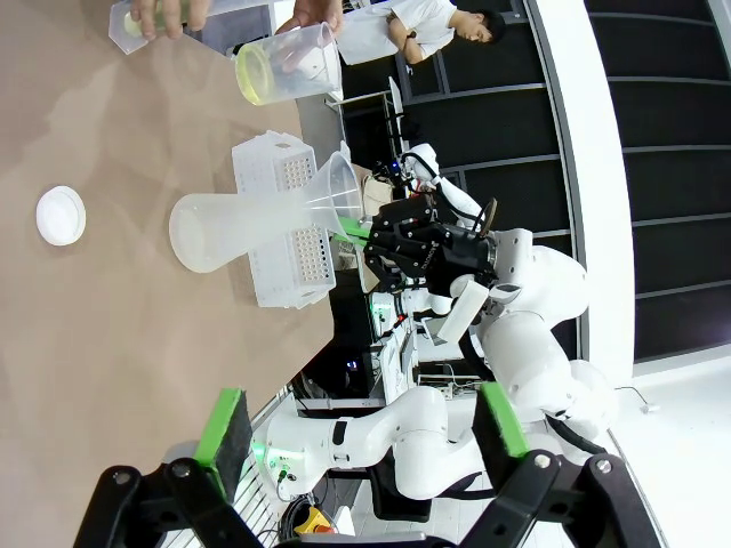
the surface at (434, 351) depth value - 2.98m
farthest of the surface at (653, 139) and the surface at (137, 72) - the surface at (653, 139)
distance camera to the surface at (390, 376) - 1.99m
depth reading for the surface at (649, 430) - 3.21m
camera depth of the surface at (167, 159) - 0.47m
